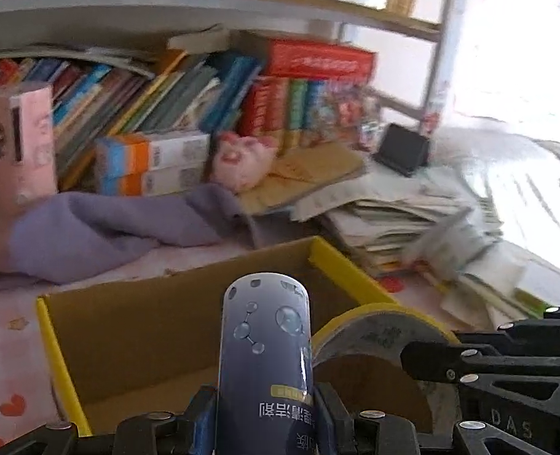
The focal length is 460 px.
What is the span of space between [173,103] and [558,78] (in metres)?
1.545

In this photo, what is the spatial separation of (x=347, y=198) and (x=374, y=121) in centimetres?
24.7

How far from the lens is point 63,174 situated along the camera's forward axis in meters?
0.582

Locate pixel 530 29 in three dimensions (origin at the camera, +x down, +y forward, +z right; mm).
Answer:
(-689, 1273, 831)

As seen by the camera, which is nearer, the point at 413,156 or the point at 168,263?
the point at 168,263

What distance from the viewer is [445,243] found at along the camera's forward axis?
55.1cm

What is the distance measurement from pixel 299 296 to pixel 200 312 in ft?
0.733

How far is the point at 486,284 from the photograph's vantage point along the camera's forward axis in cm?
51.2

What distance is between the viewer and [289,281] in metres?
0.162

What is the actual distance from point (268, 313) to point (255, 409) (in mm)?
34

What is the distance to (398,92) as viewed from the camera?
861mm

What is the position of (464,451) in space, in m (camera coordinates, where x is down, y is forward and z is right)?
(0.043, 0.077, 0.037)

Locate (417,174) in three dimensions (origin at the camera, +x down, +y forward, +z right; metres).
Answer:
(-0.087, 0.711, 0.218)

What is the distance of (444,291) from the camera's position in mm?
573

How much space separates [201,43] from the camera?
2.207ft

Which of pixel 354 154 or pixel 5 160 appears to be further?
pixel 354 154

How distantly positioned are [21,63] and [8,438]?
44.9 centimetres

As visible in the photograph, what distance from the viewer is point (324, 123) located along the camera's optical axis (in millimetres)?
708

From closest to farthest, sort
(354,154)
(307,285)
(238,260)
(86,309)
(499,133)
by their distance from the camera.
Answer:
(86,309) → (238,260) → (307,285) → (354,154) → (499,133)

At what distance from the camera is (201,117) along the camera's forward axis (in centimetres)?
66.7

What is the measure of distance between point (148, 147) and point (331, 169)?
0.253 meters

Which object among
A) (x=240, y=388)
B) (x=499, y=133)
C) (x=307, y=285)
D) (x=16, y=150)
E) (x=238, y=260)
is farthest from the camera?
(x=499, y=133)

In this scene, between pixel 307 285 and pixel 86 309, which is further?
pixel 307 285
